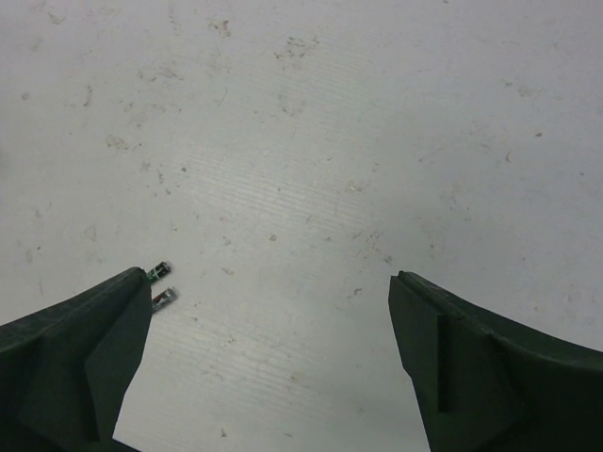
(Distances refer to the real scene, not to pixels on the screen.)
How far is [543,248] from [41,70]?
44.5 cm

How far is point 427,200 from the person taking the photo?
0.323 metres

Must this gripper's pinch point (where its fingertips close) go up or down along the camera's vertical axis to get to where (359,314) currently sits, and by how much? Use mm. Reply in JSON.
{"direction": "down", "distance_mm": 49}

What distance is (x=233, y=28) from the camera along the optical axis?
1.138ft

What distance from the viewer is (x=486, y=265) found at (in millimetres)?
316

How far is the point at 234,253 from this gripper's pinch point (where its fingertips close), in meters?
0.182

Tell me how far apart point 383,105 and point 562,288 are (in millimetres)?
192

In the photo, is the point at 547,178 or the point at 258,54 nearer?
the point at 547,178

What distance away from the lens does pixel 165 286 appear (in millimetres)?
326

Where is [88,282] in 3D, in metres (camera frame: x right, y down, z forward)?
(-0.178, 0.047, 0.330)

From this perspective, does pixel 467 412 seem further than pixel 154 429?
No

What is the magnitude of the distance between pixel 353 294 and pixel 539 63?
0.765 ft

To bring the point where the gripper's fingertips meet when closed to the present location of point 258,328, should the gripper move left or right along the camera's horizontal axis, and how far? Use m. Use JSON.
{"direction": "left", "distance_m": 0.022}

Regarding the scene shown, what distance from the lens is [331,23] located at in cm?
34.3

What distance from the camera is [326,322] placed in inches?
12.48

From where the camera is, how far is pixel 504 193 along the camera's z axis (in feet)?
1.052

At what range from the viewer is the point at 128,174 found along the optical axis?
33.8 cm

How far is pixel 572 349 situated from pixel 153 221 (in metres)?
0.308

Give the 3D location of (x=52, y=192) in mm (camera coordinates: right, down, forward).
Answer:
(-216, -29, 340)

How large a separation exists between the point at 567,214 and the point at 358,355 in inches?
7.47

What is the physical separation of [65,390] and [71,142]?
0.318 metres

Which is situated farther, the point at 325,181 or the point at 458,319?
the point at 325,181

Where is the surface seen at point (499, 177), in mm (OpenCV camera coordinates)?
(152, -37, 322)

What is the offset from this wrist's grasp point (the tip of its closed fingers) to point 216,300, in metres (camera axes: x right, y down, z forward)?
(-0.056, 0.042, 0.174)

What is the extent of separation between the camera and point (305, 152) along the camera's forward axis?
1.090 ft
